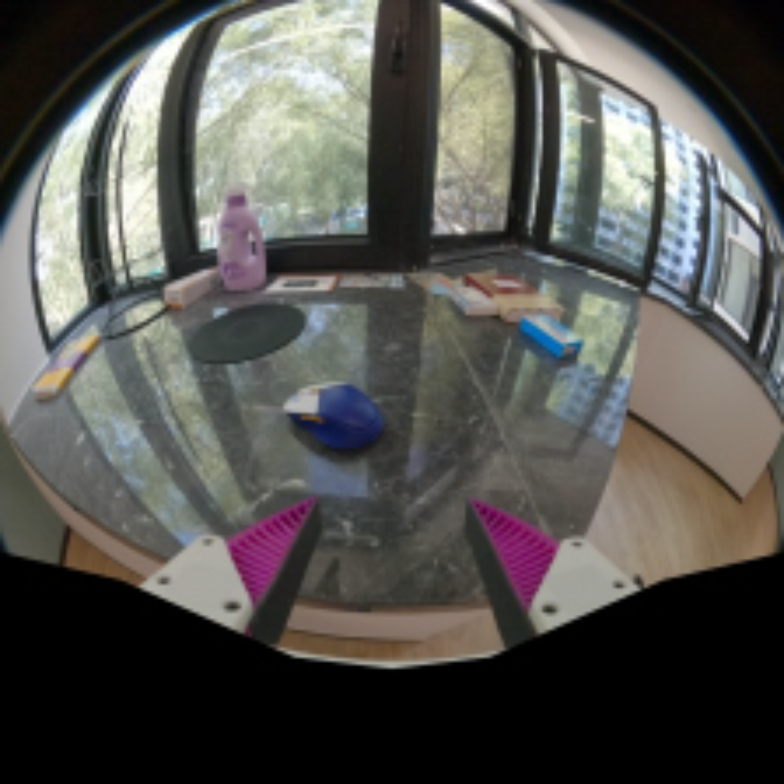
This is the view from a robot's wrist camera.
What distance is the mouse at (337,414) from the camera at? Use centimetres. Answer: Approx. 29.1 centimetres
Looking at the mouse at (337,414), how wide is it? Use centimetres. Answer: Approx. 6.3 centimetres
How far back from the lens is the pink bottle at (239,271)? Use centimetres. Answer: Approx. 61.9 centimetres
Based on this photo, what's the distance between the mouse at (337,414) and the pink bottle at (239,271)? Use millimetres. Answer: Approx. 544 millimetres
